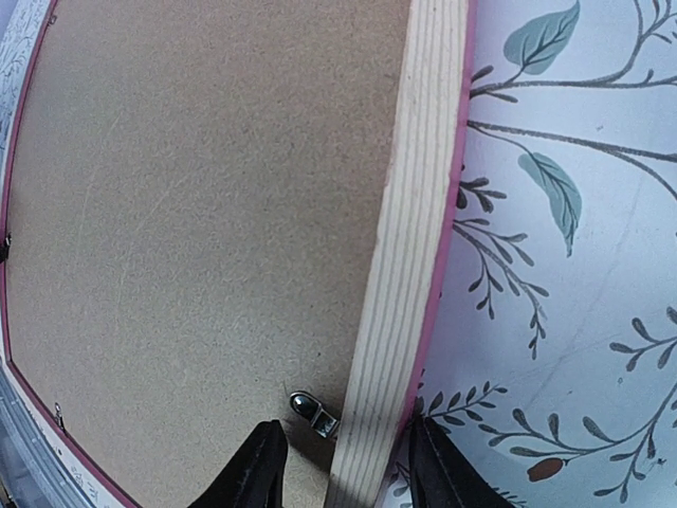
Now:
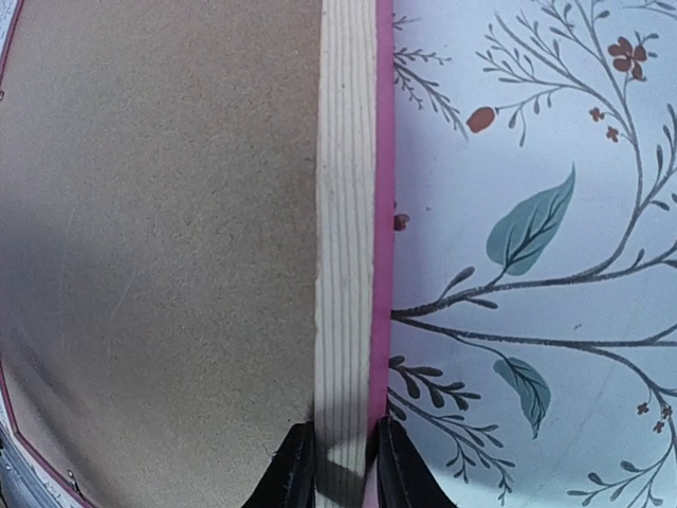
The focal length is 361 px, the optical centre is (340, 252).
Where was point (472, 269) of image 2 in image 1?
[491, 67]
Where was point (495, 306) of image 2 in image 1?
[515, 100]
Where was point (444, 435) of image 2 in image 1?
[467, 245]
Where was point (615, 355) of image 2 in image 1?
[642, 164]
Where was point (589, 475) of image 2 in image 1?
[633, 321]
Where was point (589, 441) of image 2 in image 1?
[630, 270]
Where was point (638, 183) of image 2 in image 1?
[638, 18]
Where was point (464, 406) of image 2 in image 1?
[489, 208]
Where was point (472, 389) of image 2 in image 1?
[496, 187]
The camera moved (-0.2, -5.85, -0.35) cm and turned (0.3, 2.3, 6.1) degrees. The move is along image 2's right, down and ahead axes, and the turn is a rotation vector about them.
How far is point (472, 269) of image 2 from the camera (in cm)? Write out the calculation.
Match in image 1: (491, 67)
Lens distortion: too large to triangulate
Estimated depth ≈ 9.0 cm
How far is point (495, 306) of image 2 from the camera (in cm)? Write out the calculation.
Match in image 1: (515, 100)
Lens distortion: too large to triangulate
Estimated depth ≈ 8.8 cm
